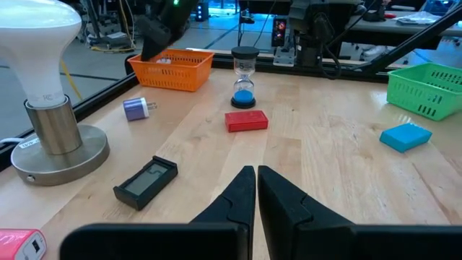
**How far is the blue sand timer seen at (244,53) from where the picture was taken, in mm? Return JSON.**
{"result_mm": 370}

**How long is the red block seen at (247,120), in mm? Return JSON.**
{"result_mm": 64}

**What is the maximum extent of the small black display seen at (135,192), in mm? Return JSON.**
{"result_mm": 62}

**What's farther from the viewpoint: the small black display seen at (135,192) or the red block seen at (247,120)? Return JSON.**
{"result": "red block"}

